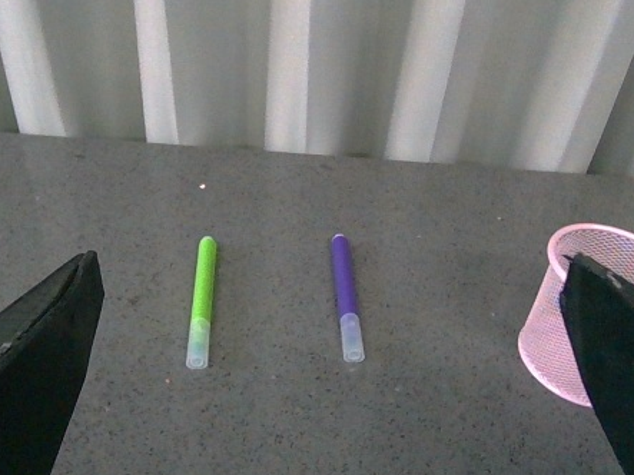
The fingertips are 11.0 inches off the tabletop.
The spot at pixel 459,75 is 4.5 inches above the tabletop.
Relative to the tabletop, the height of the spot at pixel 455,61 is 5.2 inches.
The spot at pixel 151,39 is 5.3 inches above the tabletop.
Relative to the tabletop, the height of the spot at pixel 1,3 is 6.5 inches.
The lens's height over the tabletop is 13.7 inches.
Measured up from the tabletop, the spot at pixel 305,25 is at 6.4 inches.
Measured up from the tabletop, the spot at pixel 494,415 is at 0.0 inches.
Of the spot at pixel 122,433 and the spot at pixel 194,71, the spot at pixel 122,433 is lower.
